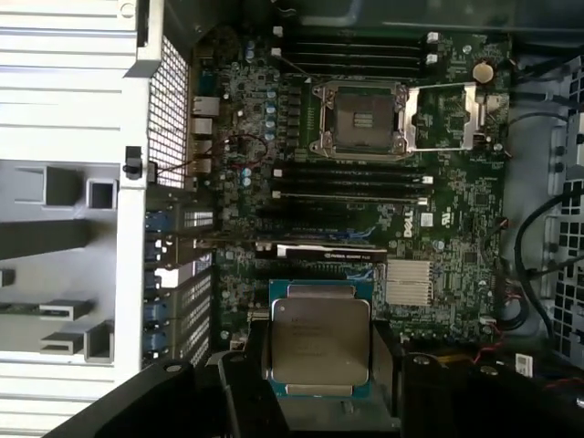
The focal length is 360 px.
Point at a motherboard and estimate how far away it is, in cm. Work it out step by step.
Pixel: (356, 163)
Endpoints: (196, 187), (502, 187)
Span in the image = 502 - 196 = 306 px
True span ~ 30.4 cm
Distance from the camera = focal length * true span / span in the image = 360 * 30.4 / 306 = 35.8 cm
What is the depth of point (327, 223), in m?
0.361
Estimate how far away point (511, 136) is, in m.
0.371
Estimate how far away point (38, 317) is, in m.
0.364
